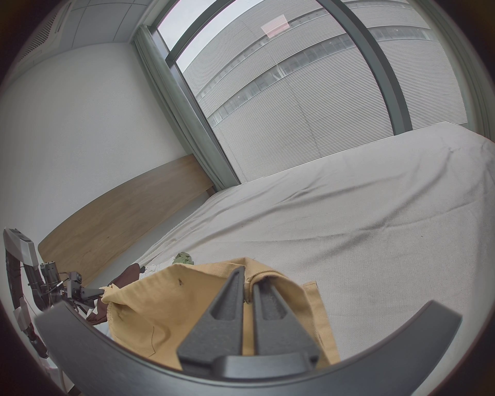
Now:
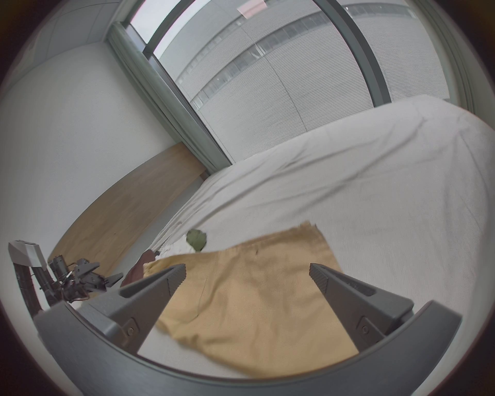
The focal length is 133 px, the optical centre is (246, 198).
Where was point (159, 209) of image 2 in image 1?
[158, 220]
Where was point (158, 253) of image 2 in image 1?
[144, 270]
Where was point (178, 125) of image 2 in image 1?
[191, 137]
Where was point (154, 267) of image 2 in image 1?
[130, 291]
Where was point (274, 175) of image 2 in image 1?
[282, 206]
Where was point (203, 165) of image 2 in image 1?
[211, 181]
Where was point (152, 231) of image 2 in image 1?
[147, 242]
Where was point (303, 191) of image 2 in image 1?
[313, 234]
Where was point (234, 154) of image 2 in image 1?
[244, 173]
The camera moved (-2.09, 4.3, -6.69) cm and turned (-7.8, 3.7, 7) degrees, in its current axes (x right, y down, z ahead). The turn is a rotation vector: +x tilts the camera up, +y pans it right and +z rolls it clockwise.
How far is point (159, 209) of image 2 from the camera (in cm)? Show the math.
Match in image 1: (158, 220)
Lens distortion: too large to triangulate
Estimated depth: about 91.2 cm
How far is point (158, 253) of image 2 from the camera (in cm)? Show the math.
Match in image 1: (144, 270)
Lens distortion: too large to triangulate
Estimated depth: about 51.4 cm
